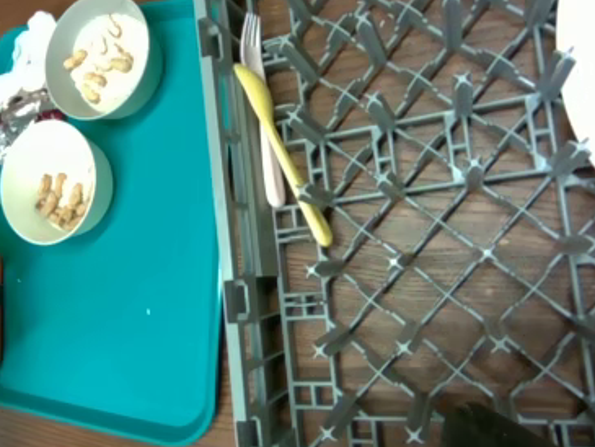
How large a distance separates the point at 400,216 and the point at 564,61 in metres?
0.150

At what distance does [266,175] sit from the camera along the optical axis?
1.384ft

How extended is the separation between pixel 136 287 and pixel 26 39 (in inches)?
11.13

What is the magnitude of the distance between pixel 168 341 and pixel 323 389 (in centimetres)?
15.0

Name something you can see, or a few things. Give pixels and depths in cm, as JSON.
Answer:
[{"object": "fork", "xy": [258, 64], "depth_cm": 43.7}]

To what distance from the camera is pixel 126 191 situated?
0.501m

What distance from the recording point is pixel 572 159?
320 millimetres

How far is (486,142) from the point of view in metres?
0.407

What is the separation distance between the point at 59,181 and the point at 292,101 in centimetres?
25.2

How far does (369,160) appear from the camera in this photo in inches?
16.93

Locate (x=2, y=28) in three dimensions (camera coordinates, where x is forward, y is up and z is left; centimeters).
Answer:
(56.5, 22.7, 33.9)

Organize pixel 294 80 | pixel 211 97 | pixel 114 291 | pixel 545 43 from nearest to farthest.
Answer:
pixel 211 97, pixel 545 43, pixel 294 80, pixel 114 291

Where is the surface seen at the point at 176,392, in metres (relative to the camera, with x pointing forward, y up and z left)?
(0.473, -0.155, 0.111)

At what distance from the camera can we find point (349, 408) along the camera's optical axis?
0.411 meters

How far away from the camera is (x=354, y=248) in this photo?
427 mm

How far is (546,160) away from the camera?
1.288ft

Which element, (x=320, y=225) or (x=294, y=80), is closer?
(x=320, y=225)

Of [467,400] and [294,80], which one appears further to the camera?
[294,80]
